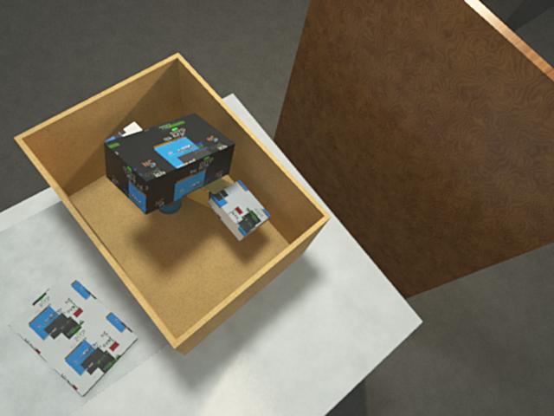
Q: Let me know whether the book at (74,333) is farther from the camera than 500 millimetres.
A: yes
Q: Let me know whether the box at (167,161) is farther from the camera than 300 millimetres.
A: yes
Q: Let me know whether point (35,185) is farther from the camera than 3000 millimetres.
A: no
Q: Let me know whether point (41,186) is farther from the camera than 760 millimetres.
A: yes
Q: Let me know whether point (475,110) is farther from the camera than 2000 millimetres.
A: no
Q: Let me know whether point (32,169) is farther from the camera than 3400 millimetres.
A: no
